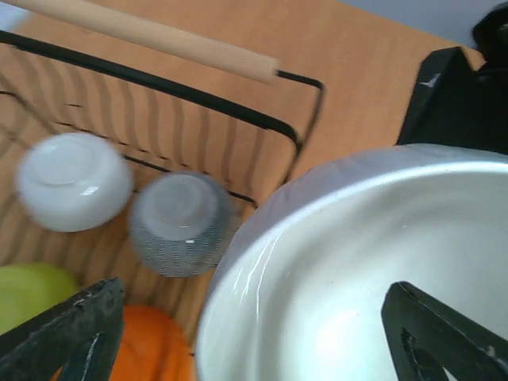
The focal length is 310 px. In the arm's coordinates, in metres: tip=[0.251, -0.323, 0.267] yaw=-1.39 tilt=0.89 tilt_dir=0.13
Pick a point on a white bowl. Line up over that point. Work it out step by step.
White bowl: at (74, 181)
Where the gripper would land: (239, 322)
Gap right in the picture ≈ -0.163 m
Gap up in the picture ≈ 0.120 m
Picture right, in the arm's axes = (cos(yaw), sin(yaw)) = (cos(-1.39), sin(-1.39)) = (0.180, -0.984)
Picture up, in the arm's axes = (-sin(yaw), cos(yaw)) = (0.984, 0.180)
Move = gap right * picture right + gap up * picture up = -0.163 * (0.180, -0.984) + 0.120 * (0.984, 0.180) = (0.089, 0.182) m
Target = tip + move = (0.251, -0.323) + (0.089, 0.182) = (0.340, -0.141) m
Distance to move = sqrt(0.089^2 + 0.182^2) = 0.203 m
Already lined up (within 0.02 m)? 0.203 >= 0.02, so no
